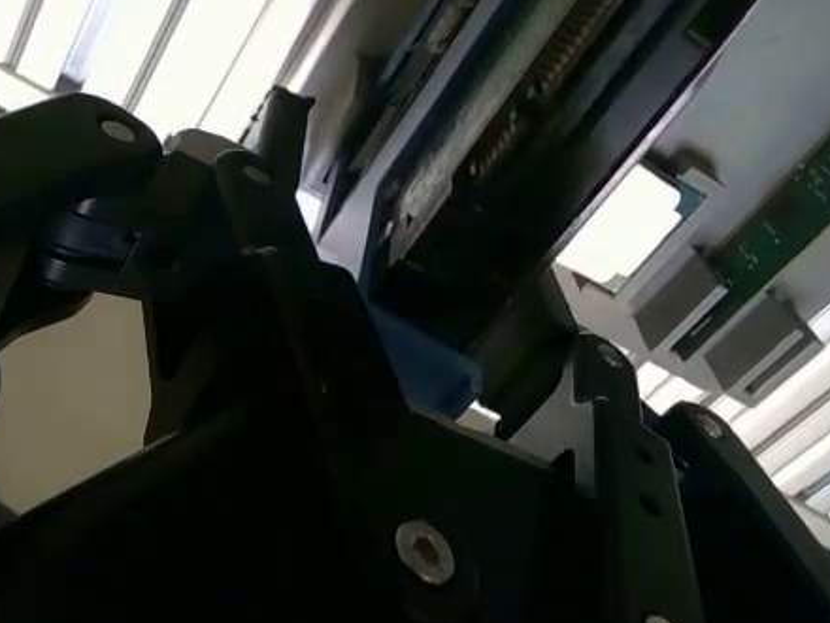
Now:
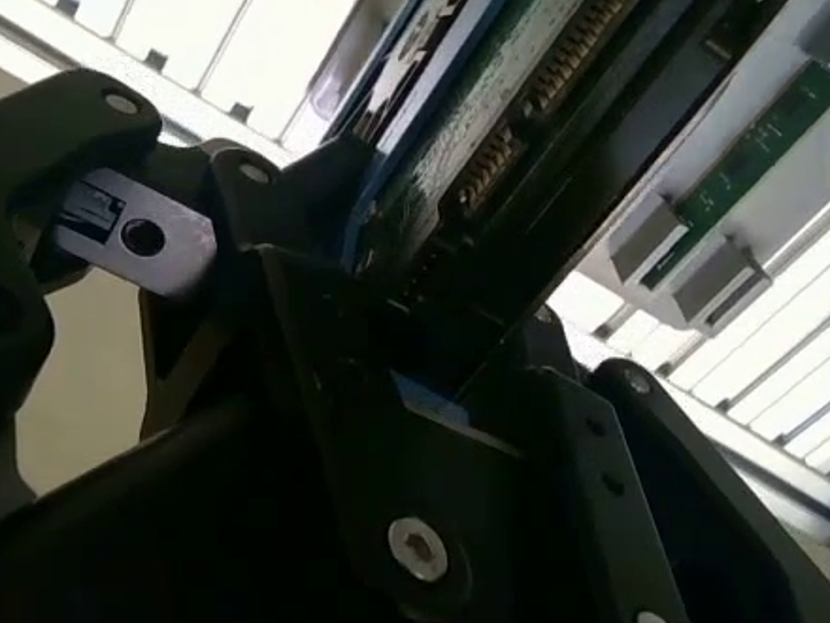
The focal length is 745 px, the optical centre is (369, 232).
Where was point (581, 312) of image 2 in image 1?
hidden
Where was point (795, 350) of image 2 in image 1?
[828, 404]
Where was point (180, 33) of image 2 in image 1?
[112, 62]
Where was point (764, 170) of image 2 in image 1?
[820, 222]
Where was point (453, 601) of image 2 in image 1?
on the gripper
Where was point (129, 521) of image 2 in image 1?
on the gripper
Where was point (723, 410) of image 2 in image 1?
hidden
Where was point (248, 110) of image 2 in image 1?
hidden
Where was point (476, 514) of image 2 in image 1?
on the gripper
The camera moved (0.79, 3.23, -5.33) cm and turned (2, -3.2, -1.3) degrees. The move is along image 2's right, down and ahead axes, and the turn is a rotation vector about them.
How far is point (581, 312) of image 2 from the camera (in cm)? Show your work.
Same point in image 1: hidden, so can't triangulate
Depth ~ 35.3 cm
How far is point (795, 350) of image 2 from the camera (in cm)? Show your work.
Same point in image 1: (828, 404)
Lens distortion: small
Without the rotation = (828, 404) rotated by (-2, 3.2, 1.3) degrees = (888, 450)
Disparity in y = 450 - 350 = 100 px
Pixels from centre = 450 - 232 = 218 px
Depth = (focal length * move down - pixels from centre * move ahead) / disparity = (745 * 3.23 - 218 * (-5.33)) / 100 = (2406.35 - (-1161.94)) / 100 = 3568.29 / 100 = 35.7 cm
